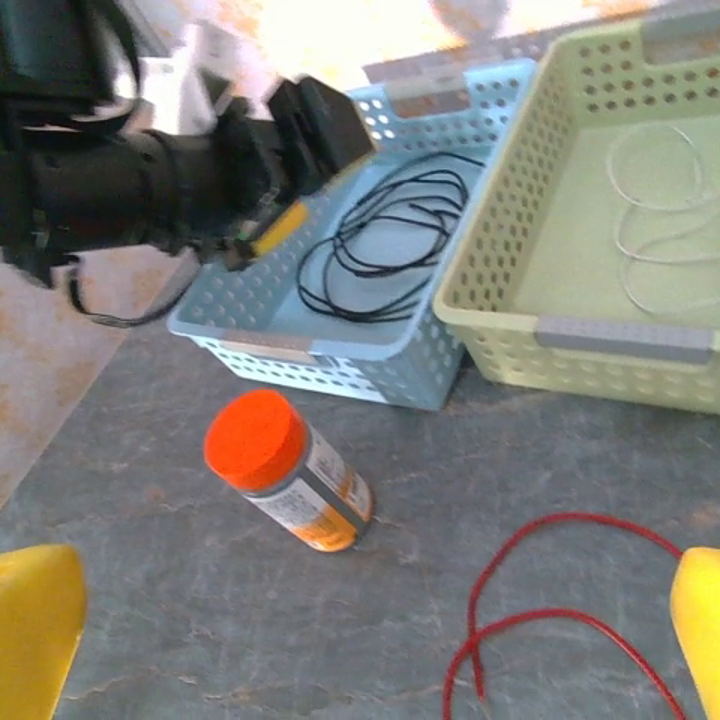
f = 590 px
> Determine whether the green basket at <614, 338> lies to the right or left of the gripper in image coordinates.
a: left
b: right
b: right
> i'm wondering: would 330mm forward take the fingertips past the green basket at <614, 338>?
a: Yes
b: No
a: Yes
> Would moving the gripper left take it toward the bottle?
a: No
b: Yes
b: Yes
